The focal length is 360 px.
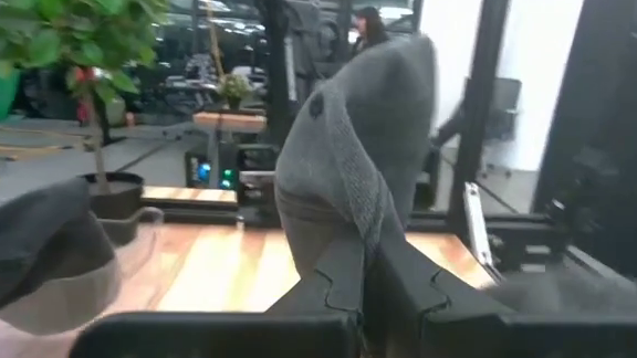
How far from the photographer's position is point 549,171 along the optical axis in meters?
2.825

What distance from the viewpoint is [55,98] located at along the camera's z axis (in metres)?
4.948

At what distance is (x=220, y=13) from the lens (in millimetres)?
4356

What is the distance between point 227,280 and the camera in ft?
1.703

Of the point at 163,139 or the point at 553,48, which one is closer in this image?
the point at 553,48

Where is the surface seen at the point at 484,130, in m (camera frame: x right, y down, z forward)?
(0.302, -0.087, 0.633)

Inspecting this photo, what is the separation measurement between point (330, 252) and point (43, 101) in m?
6.214

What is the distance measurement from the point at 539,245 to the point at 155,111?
5.179 metres

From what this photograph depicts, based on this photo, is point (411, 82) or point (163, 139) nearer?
point (411, 82)

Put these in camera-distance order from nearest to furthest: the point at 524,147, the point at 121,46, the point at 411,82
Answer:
the point at 411,82
the point at 121,46
the point at 524,147

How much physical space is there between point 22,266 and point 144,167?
12.114ft

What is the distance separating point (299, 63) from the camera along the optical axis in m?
0.491

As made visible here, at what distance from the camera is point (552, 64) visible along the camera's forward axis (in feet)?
11.303

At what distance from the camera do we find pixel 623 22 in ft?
7.000

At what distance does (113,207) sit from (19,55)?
0.223 meters

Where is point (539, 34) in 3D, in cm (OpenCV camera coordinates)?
(227.8, -149.0, 356.0)

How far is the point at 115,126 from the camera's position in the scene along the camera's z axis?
15.968ft

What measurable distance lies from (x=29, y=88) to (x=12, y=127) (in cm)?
56.7

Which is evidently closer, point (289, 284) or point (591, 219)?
point (289, 284)

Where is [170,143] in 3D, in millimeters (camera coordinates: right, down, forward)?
(-1914, -468, 4746)

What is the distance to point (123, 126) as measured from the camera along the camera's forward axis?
4992mm

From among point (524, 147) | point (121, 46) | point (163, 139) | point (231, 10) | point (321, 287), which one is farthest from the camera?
point (163, 139)

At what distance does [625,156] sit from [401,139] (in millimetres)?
755
